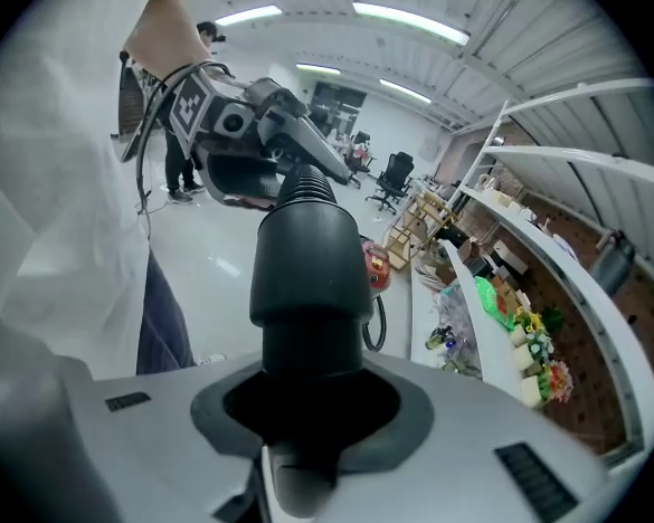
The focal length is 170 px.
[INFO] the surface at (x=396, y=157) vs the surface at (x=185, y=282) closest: the surface at (x=185, y=282)
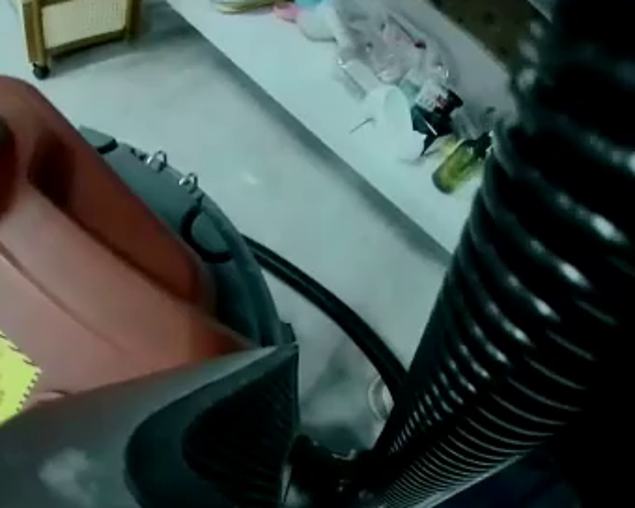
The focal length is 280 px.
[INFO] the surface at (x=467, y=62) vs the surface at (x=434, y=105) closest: the surface at (x=434, y=105)
